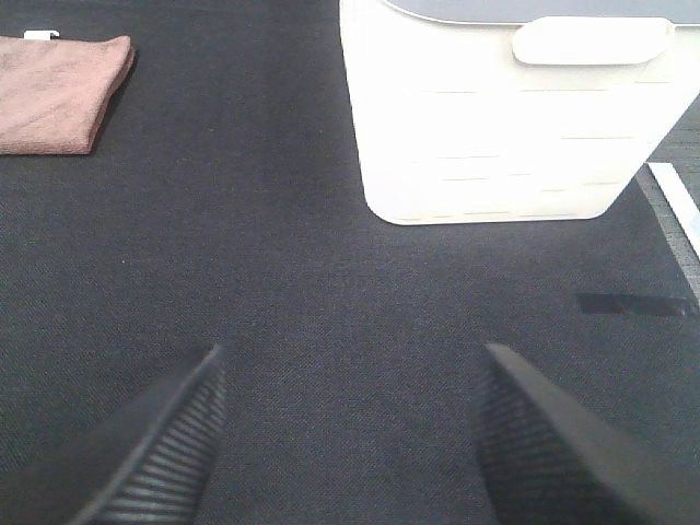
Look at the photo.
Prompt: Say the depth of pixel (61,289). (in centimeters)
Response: 40.2 centimeters

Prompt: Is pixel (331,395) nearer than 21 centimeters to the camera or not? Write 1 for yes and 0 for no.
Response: 0

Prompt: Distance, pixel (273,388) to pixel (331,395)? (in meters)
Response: 0.038 meters

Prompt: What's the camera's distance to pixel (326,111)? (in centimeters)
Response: 55.1 centimeters

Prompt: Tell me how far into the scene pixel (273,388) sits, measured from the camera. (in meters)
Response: 0.361 meters

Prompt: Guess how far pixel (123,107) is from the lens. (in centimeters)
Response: 53.9 centimeters

